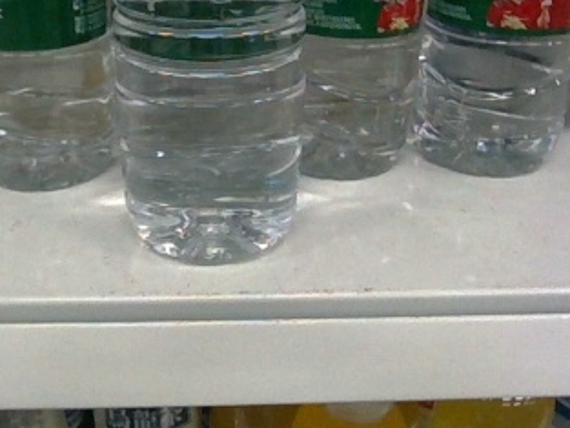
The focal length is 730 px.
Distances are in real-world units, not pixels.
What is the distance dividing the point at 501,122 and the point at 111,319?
18.1 centimetres

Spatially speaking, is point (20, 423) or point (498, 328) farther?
point (20, 423)

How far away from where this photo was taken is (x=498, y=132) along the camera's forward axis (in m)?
0.314

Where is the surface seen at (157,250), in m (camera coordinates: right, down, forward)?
(-0.046, 0.012, 0.253)

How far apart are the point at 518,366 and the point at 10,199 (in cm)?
20.0

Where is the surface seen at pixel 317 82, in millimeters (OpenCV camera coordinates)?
(12, -53, 291)

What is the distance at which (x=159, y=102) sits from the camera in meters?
0.225

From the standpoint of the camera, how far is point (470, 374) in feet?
0.808

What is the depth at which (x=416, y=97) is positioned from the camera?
318 mm

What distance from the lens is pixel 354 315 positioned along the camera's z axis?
0.242 m

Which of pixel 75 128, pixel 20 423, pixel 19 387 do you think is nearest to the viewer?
pixel 19 387

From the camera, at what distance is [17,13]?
0.249m

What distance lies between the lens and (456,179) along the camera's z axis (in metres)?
0.321

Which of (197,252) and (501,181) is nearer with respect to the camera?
(197,252)

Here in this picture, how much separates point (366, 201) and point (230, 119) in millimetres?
87

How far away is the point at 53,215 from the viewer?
27.5cm

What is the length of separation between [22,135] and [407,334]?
0.165 meters

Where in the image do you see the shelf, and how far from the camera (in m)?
(204, 283), 0.242 m
